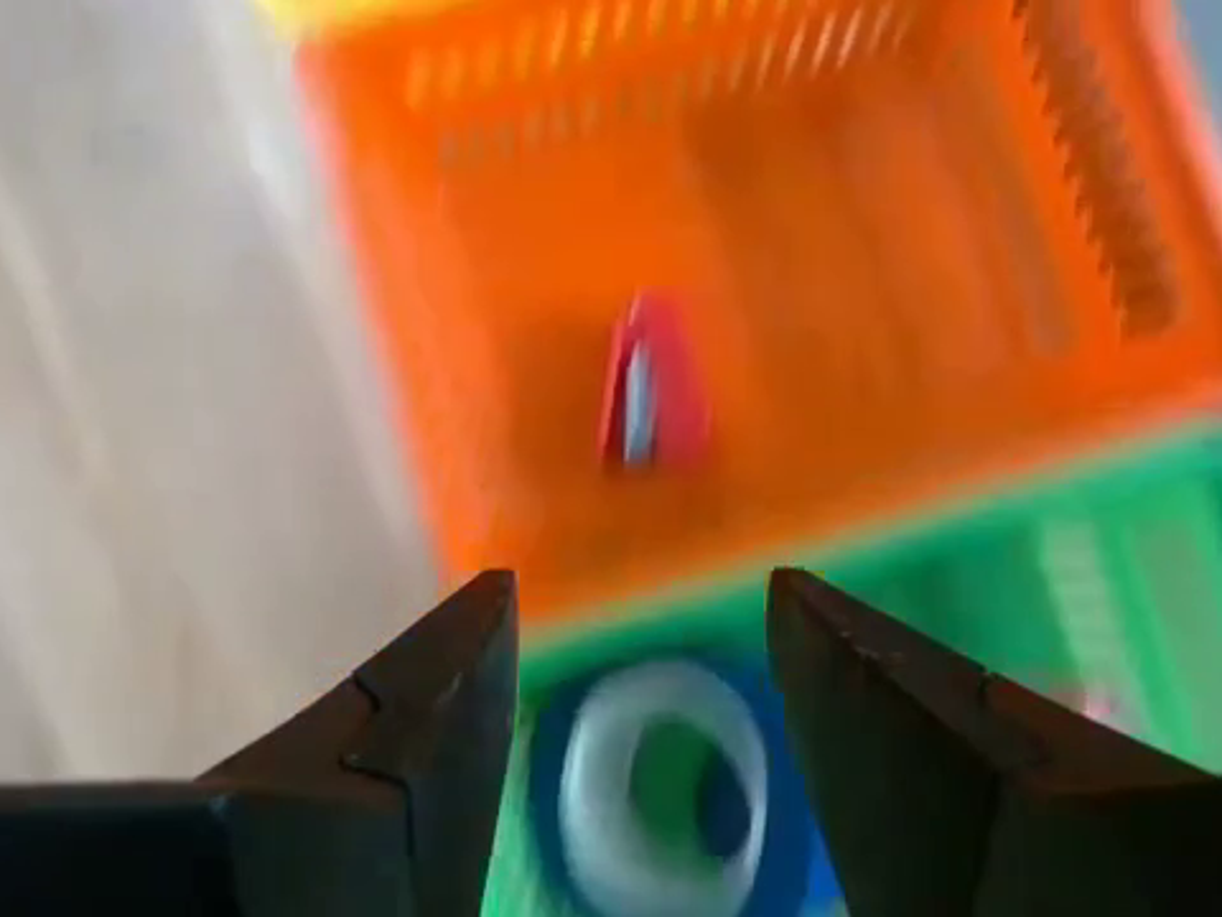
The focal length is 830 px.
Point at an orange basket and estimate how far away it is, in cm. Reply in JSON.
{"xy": [907, 187], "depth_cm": 20.1}
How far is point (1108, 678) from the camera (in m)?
0.19
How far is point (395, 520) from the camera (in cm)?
19.5
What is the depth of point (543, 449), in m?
0.20
